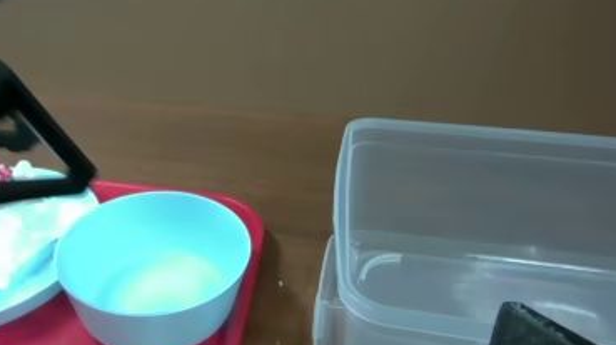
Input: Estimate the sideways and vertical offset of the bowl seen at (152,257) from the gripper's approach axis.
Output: The in-plane displacement from the gripper axis to the bowl seen at (152,257) amounts to 5.7 centimeters to the left and 17.4 centimeters down.
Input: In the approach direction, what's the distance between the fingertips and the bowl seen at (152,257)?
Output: In the gripper's forward direction, the gap from the tips to the bowl seen at (152,257) measures 24.2 centimeters.
